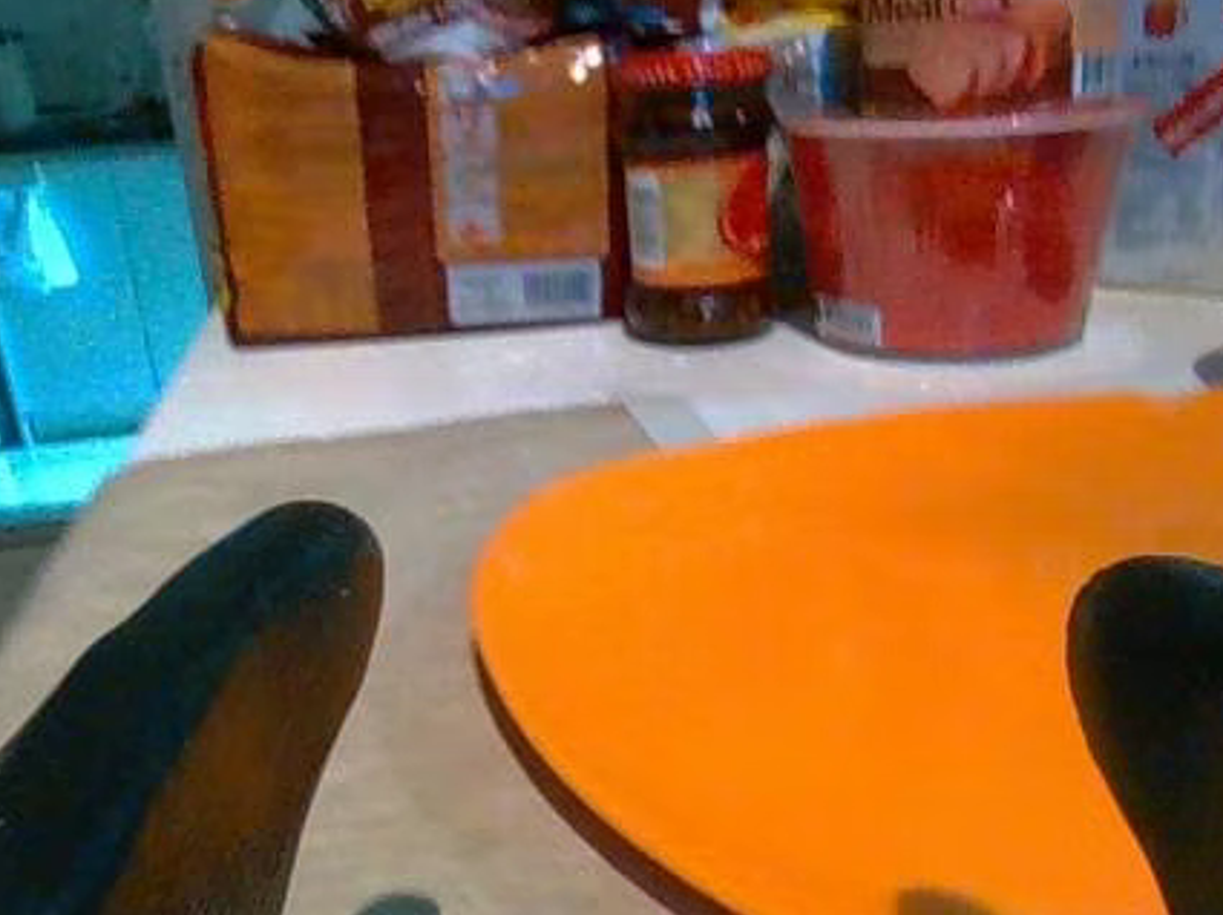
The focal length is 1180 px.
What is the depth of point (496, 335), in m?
0.495
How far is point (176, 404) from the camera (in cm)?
43.3
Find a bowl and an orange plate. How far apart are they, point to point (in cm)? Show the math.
Bowl: pixel (951, 231), depth ~ 40.1 cm
Orange plate: pixel (778, 651), depth ~ 22.7 cm
Offset in the image plane ~ 14.7 cm
Depth offset = 40.1 - 22.7 = 17.4 cm
Total distance = sqrt(offset in the image plane**2 + depth offset**2) = sqrt(14.7**2 + 17.4**2) = 22.8 cm
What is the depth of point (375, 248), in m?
0.479
